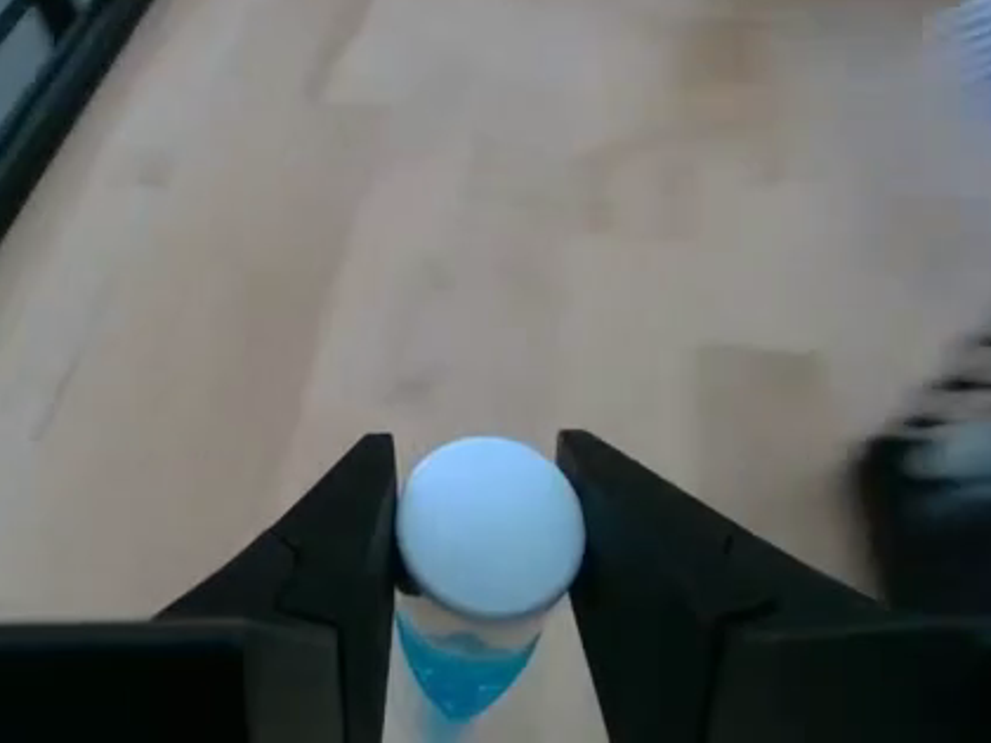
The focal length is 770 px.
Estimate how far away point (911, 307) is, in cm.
28.5
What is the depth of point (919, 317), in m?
0.283
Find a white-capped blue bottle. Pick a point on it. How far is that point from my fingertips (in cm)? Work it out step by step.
Where the fingertips would meet: pixel (471, 459), depth ≈ 11.0 cm
White-capped blue bottle: pixel (491, 515), depth ≈ 8.6 cm
Forward = object depth − fingertip depth = 8.6 − 11.0 = -2.4 cm
Right of the fingertips ≈ 0.0 cm
Down from the fingertips ≈ 0.2 cm
Straight-line distance = √(forward² + right² + down²) = √((-2.4)² + 0.0² + 0.2²) = 2.4 cm
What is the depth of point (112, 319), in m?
0.308
